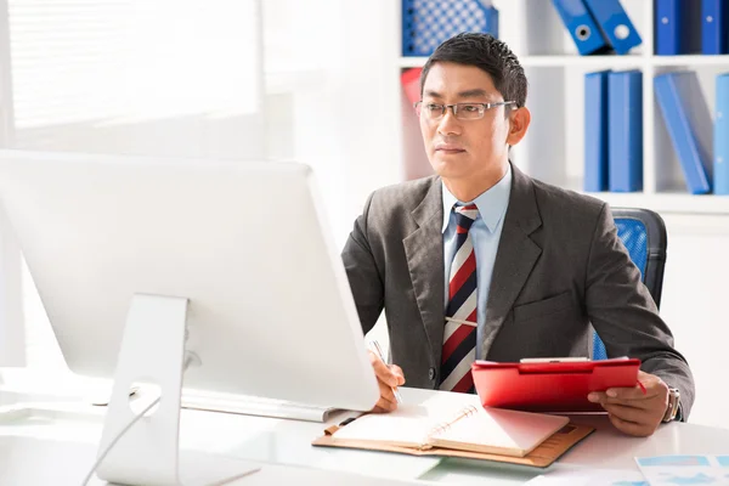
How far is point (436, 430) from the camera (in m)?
1.706
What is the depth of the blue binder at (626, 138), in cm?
340.6
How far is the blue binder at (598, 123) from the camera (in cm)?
342.8
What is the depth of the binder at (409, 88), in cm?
370.3
